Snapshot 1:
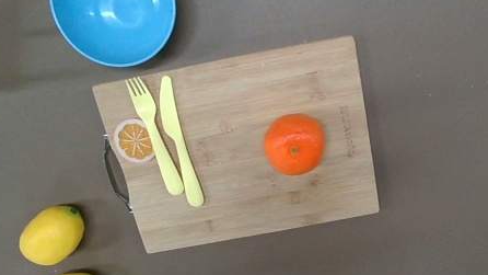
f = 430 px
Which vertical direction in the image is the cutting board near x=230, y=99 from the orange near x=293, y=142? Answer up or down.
up
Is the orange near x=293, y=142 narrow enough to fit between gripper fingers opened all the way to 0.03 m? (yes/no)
No
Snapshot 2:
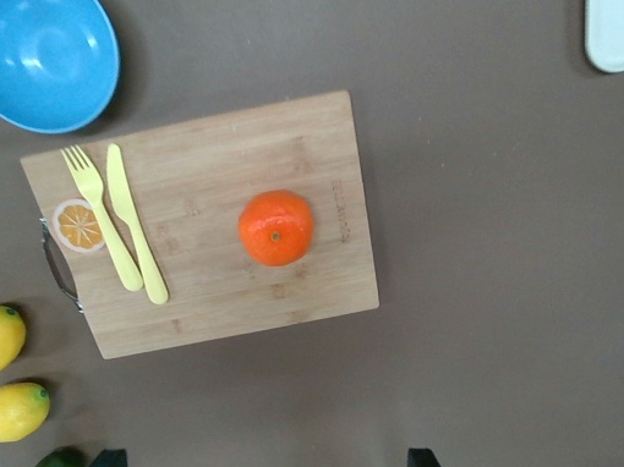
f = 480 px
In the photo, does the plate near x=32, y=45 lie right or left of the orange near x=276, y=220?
left
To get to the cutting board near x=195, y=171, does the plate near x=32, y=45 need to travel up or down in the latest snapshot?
down
